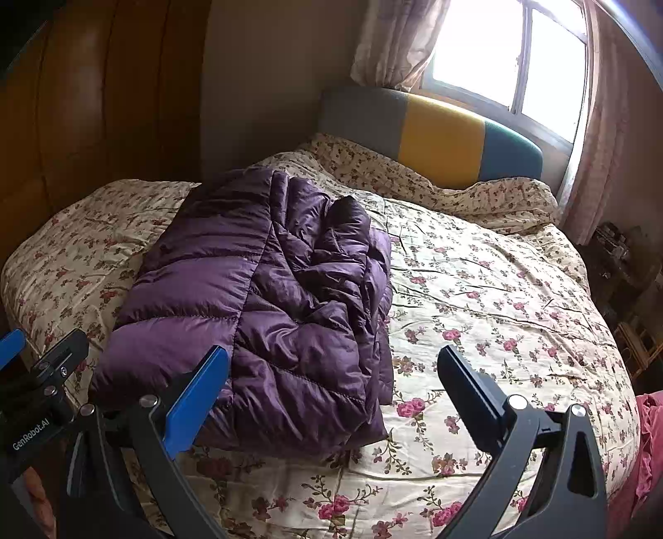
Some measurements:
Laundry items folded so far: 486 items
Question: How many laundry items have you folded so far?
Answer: You have folded 486 laundry items so far.

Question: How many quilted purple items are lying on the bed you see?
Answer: Just one

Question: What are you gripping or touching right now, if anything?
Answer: Nothing that you can see

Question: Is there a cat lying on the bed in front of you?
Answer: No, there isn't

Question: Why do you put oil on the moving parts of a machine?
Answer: Oil reduces friction, so the parts move smoothly and wear out more slowly.

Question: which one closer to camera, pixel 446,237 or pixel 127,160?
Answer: pixel 446,237

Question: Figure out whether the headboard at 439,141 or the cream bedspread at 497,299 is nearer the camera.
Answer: cream bedspread

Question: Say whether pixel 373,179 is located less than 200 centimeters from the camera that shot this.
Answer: Yes

